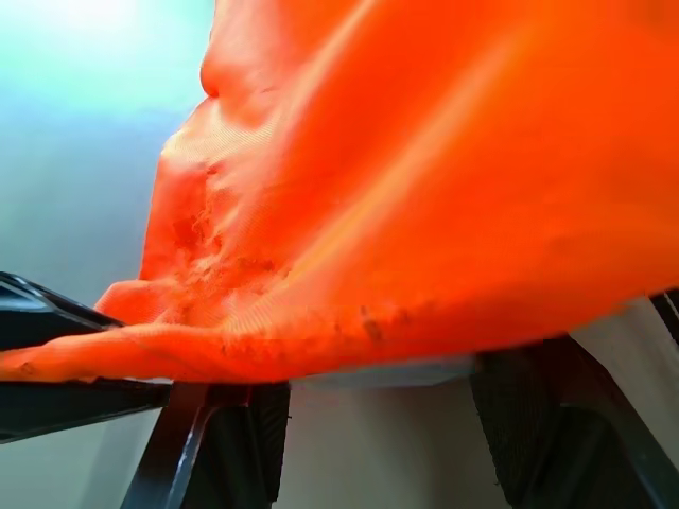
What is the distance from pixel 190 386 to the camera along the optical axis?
0.066 metres

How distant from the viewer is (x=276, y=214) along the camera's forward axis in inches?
2.83

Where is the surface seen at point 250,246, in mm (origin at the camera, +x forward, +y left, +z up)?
(76, 15, 1)

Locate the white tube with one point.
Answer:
[393,372]

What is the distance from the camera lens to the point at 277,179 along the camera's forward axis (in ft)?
0.235

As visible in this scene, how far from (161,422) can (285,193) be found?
0.040m

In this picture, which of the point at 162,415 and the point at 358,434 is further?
the point at 358,434

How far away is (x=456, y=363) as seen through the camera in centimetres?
8.1

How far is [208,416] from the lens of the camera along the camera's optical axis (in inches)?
2.40

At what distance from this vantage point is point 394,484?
0.087m

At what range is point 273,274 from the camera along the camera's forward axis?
7.1cm

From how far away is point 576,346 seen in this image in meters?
0.068

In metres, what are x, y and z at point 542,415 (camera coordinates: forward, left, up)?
(0.063, -0.031, -0.024)

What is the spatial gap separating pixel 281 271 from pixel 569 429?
1.95 inches

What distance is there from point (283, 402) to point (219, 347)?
2.3cm

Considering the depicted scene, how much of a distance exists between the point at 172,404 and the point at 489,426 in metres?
0.056

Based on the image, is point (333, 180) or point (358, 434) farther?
point (358, 434)
